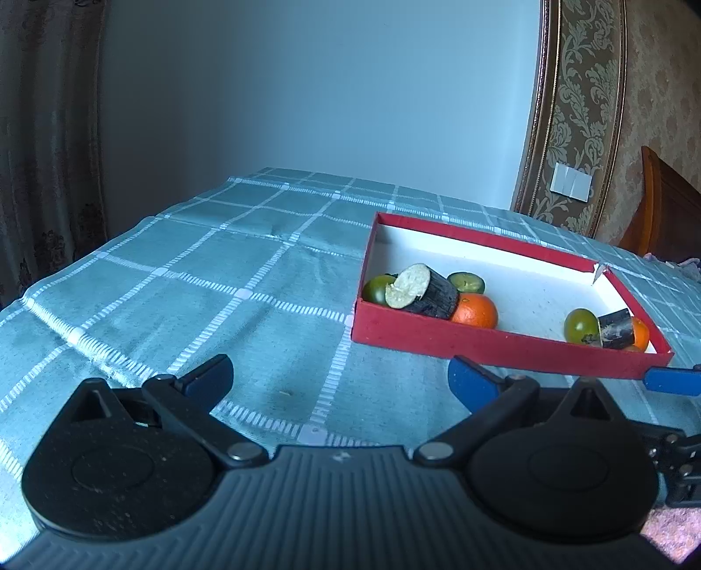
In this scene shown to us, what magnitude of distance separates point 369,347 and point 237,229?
227 mm

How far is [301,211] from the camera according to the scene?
0.443 meters

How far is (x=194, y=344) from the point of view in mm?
195

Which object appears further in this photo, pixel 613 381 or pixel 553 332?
pixel 553 332

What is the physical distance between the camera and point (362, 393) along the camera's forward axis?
0.182 meters

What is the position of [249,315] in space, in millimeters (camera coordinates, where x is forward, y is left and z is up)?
(232, 68, -26)

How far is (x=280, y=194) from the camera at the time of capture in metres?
0.505

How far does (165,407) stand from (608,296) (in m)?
0.454

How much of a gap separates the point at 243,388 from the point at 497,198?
0.924 metres

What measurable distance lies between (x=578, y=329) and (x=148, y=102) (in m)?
1.016

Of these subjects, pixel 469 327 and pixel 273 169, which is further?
pixel 273 169

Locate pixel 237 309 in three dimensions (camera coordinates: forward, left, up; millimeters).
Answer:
(236, 78, -23)

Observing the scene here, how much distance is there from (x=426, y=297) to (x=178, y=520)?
176mm

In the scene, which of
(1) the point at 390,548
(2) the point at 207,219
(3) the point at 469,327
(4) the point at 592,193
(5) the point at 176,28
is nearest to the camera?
(1) the point at 390,548

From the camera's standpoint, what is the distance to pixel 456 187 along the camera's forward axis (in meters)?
0.866

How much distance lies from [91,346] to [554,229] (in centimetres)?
76.6

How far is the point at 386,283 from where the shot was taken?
0.228 m

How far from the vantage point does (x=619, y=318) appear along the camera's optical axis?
20.5 cm

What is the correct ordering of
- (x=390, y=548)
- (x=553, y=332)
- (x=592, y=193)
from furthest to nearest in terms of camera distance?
(x=592, y=193)
(x=553, y=332)
(x=390, y=548)

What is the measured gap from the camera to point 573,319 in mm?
232

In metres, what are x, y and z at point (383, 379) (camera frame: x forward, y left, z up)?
(0.195, -0.026, -0.062)

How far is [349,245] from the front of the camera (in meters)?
0.358
